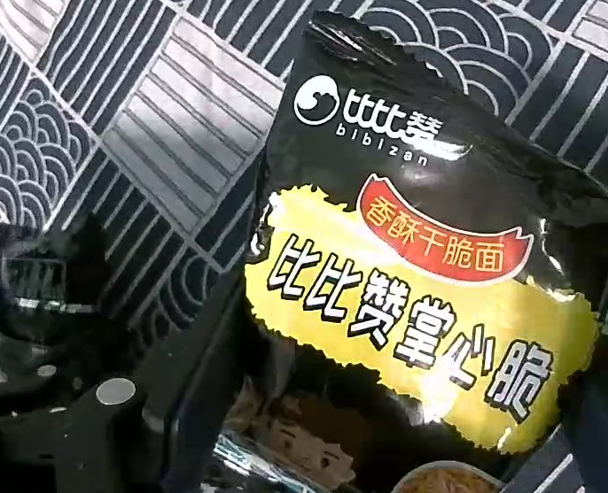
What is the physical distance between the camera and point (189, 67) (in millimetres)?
227

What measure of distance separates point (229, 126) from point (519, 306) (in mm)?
159

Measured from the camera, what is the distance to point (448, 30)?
0.598 feet

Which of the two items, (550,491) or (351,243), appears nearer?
(351,243)

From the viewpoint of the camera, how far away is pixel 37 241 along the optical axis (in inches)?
8.70

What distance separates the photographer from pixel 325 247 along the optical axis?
0.100 meters

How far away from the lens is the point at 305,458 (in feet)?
0.335

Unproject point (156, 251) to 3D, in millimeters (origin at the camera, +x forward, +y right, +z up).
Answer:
(229, -63, -4)

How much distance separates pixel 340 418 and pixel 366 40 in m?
0.075

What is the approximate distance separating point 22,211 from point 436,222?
0.245 m

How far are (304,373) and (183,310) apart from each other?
0.423 feet

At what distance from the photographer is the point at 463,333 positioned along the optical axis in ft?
0.294

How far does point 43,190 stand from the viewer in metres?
0.260

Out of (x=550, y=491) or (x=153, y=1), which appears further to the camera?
(x=153, y=1)

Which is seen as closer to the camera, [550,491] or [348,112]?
[348,112]

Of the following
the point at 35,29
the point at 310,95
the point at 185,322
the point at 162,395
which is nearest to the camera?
the point at 162,395

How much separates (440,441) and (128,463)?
0.052 m

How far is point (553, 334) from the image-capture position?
8.5 cm

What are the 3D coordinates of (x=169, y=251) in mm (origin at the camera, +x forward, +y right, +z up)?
(226, -56, -3)

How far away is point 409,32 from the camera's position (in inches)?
7.43

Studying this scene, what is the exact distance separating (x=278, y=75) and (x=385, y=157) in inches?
4.98

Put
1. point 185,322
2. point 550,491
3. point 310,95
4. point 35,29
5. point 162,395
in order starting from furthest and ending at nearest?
point 35,29, point 185,322, point 550,491, point 310,95, point 162,395

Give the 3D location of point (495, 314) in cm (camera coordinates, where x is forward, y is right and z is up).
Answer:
(8.8, 3.2, -1.2)
